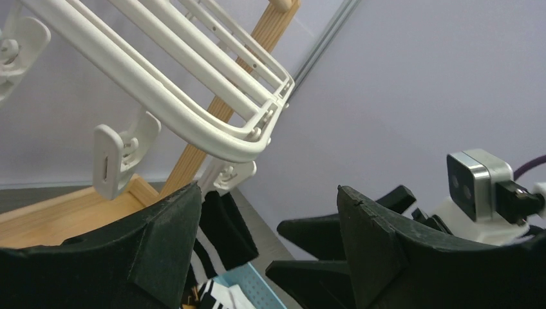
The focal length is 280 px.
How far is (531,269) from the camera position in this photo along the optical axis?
0.136 feet

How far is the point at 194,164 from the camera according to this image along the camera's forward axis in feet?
1.945

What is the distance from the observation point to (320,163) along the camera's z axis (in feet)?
2.917

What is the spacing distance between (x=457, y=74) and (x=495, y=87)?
0.087 meters

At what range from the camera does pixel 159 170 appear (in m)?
0.809

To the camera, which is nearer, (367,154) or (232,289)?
(232,289)

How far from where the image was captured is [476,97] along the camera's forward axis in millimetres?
683

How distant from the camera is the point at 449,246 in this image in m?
0.064

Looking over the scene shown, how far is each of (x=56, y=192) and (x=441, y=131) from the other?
919mm

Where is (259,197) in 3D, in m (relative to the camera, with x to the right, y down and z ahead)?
(-0.047, 0.150, 1.003)

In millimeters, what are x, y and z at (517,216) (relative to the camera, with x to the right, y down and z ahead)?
(150, 37, 169)

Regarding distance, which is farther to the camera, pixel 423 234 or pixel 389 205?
pixel 389 205

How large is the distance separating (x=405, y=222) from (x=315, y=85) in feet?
2.841

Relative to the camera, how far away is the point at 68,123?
546 millimetres

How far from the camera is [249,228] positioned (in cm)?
87.6

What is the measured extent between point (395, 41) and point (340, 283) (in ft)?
2.604

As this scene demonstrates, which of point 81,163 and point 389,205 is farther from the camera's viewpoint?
point 81,163
